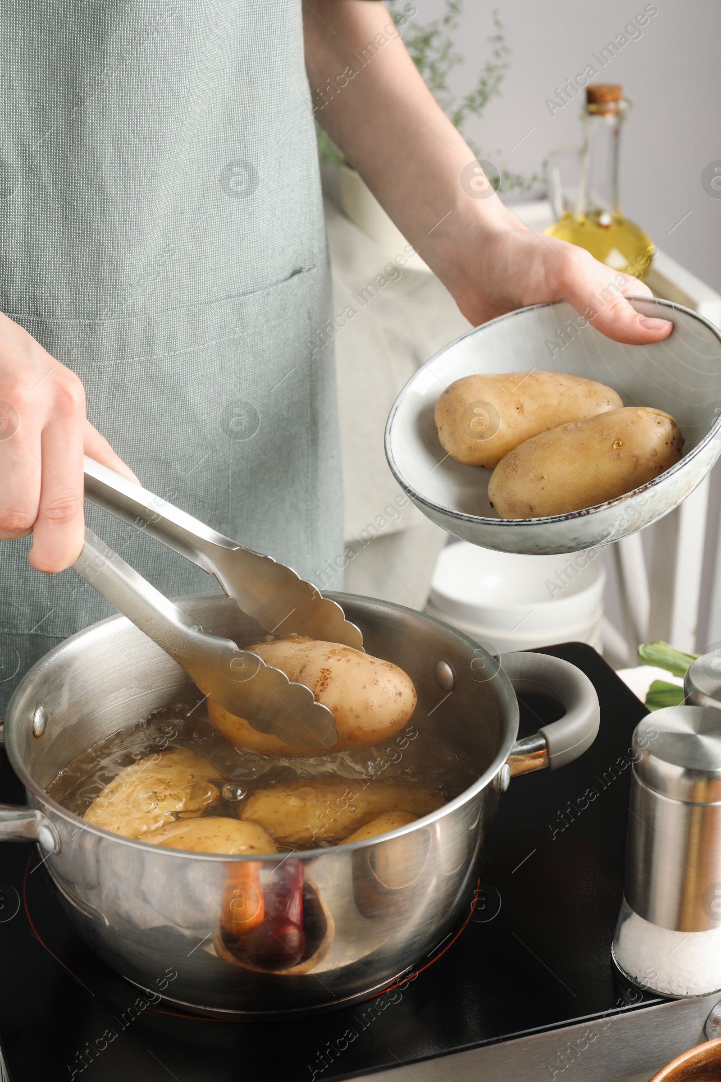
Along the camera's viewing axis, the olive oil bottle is 116.8 centimetres out.
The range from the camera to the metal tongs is 66.7 centimetres.
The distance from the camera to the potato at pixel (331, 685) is 63.7 centimetres.
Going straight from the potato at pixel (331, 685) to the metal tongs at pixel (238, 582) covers 7.1 centimetres.
